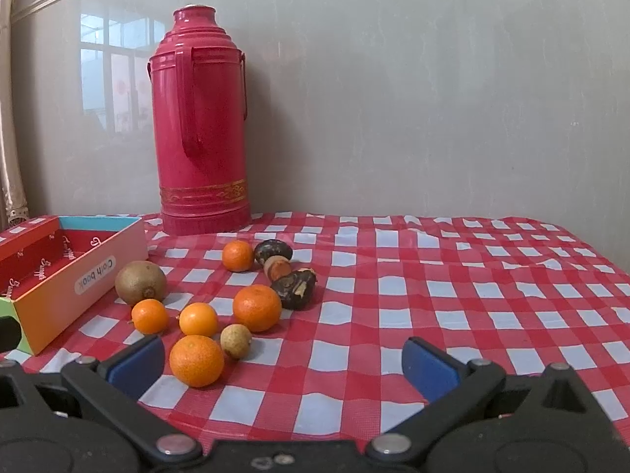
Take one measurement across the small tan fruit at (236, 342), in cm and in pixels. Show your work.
True span: about 2.9 cm
Opposite edges: (236, 323), (236, 360)
Span in the image = 360 - 323 = 37 px
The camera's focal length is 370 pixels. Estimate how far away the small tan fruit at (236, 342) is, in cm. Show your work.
Depth = focal length * true span / span in the image = 370 * 2.9 / 37 = 29.0 cm
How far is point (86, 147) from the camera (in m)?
0.718
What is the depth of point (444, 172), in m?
0.604
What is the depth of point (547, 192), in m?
0.570
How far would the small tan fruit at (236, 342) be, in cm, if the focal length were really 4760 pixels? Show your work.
Depth = focal length * true span / span in the image = 4760 * 2.9 / 37 = 373.1 cm
